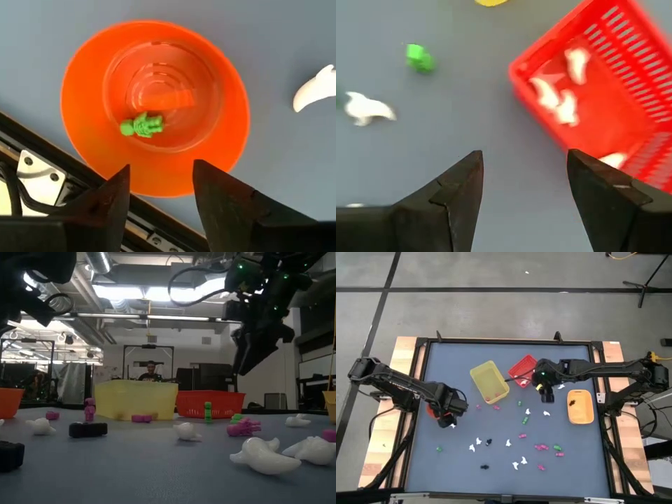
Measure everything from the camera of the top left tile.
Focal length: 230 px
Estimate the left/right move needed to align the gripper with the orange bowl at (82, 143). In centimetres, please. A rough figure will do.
Left 5 centimetres
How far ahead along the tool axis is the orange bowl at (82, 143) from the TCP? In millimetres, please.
62 millimetres
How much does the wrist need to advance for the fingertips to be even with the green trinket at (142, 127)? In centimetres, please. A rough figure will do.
8 centimetres
